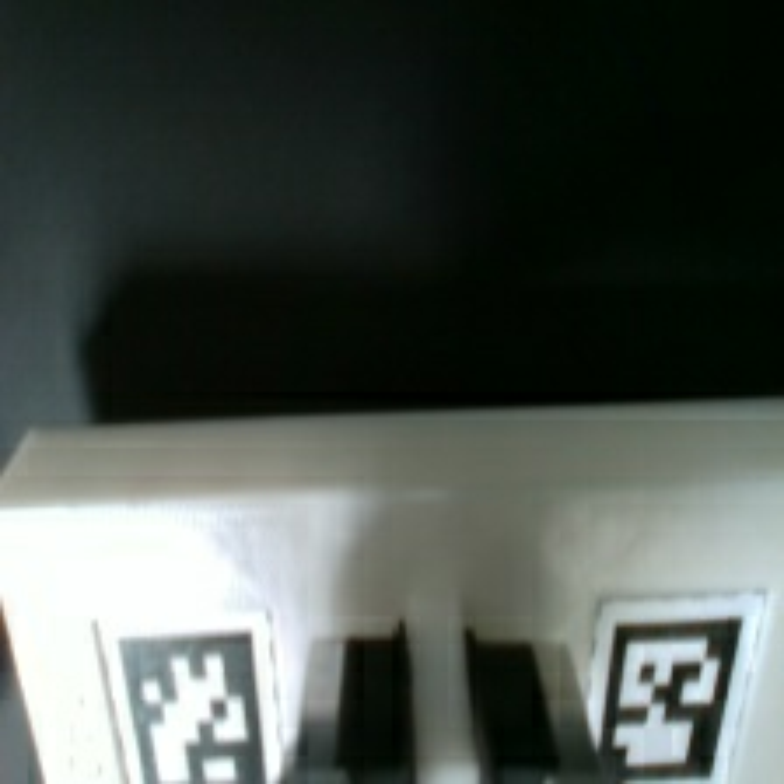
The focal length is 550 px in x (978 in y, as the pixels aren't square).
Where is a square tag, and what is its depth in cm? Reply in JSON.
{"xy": [670, 680], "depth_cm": 8.2}
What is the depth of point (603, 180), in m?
0.096
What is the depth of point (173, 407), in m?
0.106
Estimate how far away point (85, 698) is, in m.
0.083
